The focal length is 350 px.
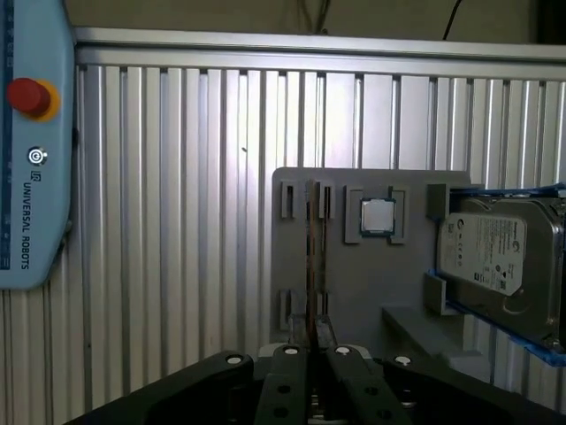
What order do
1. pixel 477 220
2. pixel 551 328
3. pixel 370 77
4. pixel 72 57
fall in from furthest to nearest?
pixel 370 77
pixel 72 57
pixel 477 220
pixel 551 328

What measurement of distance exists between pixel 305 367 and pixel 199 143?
0.292 metres

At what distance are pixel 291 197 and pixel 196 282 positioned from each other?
132 mm

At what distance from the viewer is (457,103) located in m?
0.363

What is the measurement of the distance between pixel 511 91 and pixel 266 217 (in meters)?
0.290

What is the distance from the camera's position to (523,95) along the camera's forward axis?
366 millimetres

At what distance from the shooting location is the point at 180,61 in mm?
348

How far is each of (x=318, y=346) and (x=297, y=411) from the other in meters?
0.046

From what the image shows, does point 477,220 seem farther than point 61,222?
No

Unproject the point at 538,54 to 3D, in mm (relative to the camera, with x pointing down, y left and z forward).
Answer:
(-169, -265, 360)

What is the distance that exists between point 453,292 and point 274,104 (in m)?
0.253

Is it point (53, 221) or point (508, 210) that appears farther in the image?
point (53, 221)

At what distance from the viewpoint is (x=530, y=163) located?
370 mm

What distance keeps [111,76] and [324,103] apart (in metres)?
0.215

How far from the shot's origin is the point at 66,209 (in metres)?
0.320

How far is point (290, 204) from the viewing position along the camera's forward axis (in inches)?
13.56

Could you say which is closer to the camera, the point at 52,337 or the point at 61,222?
the point at 61,222

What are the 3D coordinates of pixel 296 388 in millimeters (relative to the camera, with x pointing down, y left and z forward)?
(44, -3, 89)

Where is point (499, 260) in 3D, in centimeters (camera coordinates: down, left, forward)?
(3.4, -16.6, 26.7)

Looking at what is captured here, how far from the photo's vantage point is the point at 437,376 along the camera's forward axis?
0.094m

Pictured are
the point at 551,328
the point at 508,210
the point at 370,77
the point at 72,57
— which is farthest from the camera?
the point at 370,77

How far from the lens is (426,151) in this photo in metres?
0.364

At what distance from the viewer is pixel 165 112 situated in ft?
1.150
